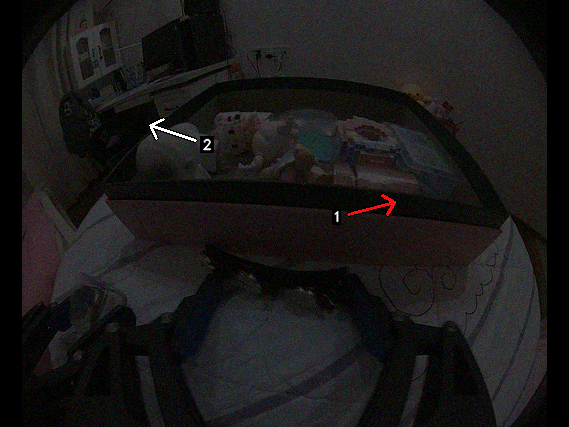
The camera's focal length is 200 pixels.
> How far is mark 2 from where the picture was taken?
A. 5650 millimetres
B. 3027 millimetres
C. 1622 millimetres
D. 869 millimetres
C. 1622 millimetres
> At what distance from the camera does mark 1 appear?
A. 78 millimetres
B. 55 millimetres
A. 78 millimetres
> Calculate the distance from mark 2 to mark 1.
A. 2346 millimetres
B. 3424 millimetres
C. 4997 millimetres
A. 2346 millimetres
